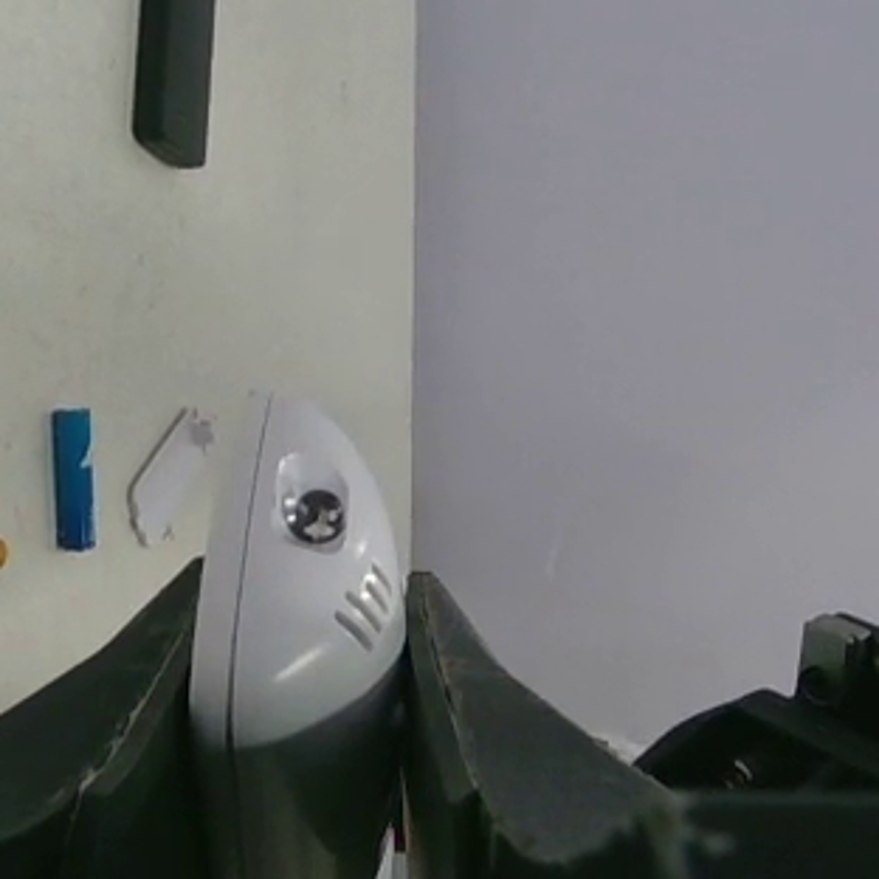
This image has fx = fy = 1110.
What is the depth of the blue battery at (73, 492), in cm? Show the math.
Real span: about 4.3 cm
Edge pixels: (70, 409), (76, 550)
Span in pixels = sqrt((76 - 70)^2 + (550 - 409)^2) = 141 px
Distance from the camera = focal length * real span / span in pixels = 1110 * 4.3 / 141 = 33.9 cm
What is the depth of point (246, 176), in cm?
47.6
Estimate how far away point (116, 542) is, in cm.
37.5
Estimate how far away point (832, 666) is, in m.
0.184
